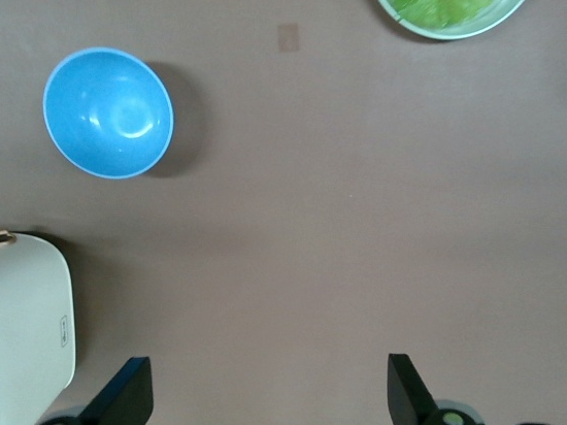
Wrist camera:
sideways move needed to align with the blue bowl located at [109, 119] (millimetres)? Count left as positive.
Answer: 208
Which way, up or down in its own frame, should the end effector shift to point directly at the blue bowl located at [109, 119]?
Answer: up
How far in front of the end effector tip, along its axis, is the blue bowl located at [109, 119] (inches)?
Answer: 12
